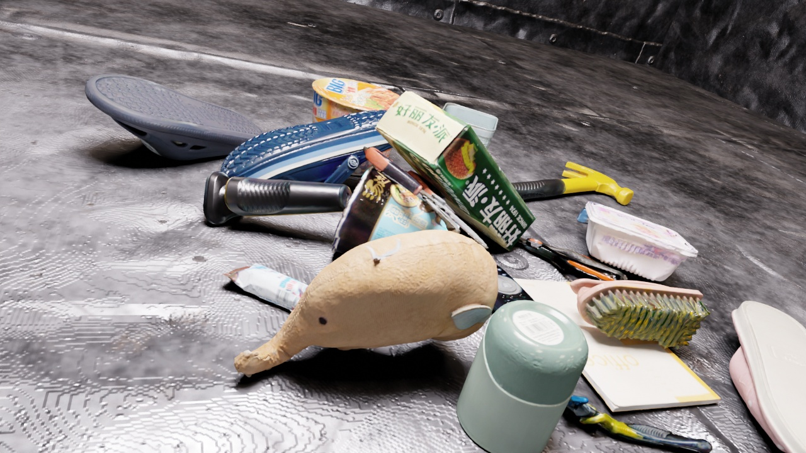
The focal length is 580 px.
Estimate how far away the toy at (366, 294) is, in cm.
48.0
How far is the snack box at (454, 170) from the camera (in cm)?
72.4
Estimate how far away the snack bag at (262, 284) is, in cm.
56.5
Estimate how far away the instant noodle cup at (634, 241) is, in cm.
80.1
